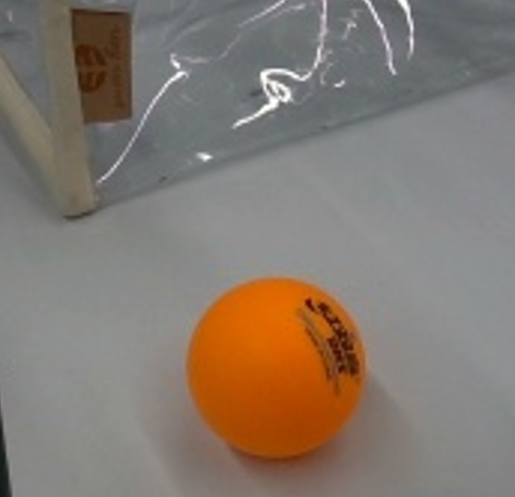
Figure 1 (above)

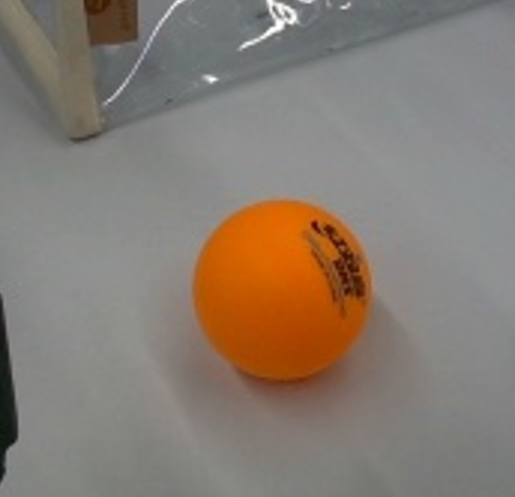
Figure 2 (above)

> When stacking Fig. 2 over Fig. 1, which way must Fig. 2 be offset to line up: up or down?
down
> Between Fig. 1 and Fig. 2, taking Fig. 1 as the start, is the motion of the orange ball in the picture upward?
yes
